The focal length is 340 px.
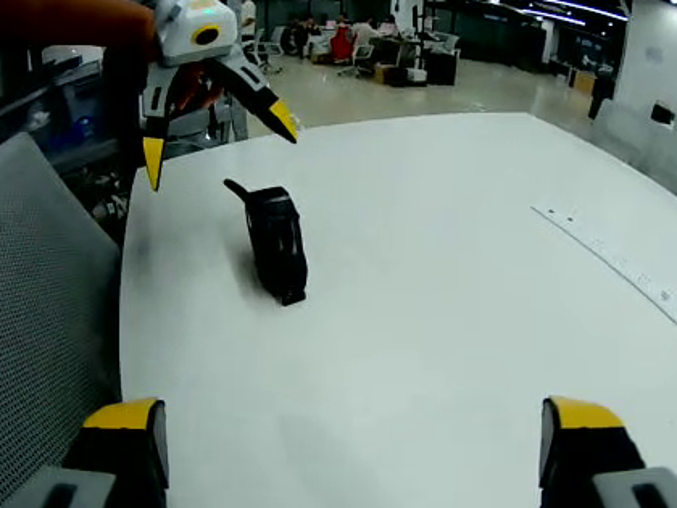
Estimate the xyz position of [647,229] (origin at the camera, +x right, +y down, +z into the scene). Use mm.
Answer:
(576, -40, 442)

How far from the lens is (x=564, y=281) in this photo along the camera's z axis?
0.346 m

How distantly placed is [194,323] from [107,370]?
107mm

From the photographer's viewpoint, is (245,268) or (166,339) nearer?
(166,339)

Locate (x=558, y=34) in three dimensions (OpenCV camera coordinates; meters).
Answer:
(4.234, -4.268, 4.571)

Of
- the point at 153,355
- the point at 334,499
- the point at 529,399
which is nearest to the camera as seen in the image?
the point at 334,499

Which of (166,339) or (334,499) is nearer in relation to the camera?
(334,499)

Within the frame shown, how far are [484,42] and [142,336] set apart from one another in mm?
7011

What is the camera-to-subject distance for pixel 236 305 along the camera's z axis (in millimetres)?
321

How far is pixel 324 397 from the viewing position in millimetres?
248

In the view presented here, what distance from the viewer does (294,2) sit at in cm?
522.3

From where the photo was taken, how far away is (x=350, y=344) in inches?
11.35

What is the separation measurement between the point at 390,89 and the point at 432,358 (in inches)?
180.82

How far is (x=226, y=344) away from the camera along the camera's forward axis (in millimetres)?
284

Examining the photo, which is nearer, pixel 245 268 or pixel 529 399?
pixel 529 399

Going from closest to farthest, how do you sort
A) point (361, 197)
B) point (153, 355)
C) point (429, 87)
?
point (153, 355) → point (361, 197) → point (429, 87)

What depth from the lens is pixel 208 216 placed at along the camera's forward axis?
0.444 m

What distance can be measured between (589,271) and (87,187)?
1.710 meters

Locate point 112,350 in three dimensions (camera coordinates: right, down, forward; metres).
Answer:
(-0.236, 0.101, 0.288)

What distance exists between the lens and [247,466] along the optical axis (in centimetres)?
20.1

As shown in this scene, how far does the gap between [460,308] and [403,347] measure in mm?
77

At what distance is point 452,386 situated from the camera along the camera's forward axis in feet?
0.830

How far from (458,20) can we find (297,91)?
145.40 inches
